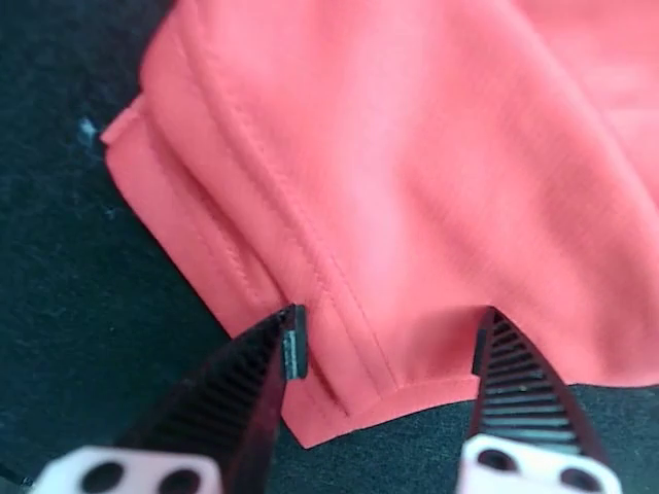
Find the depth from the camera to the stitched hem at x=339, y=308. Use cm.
Close to 12.6 cm.

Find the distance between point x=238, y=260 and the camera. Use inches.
It's about 5.0 in away.

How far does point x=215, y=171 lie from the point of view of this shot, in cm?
Maybe 10.9 cm.

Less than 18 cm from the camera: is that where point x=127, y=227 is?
yes

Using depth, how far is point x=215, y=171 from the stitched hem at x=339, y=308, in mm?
Approximately 48 mm.

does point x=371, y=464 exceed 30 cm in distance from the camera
no

